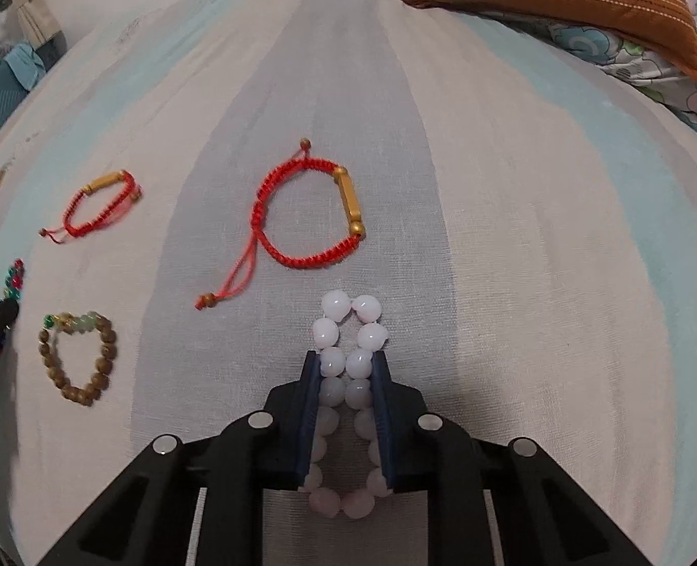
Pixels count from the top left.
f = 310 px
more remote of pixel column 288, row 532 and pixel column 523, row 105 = Pixel column 523, row 105.
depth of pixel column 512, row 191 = 159 mm.
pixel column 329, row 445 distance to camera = 105 mm.
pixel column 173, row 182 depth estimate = 171 mm.
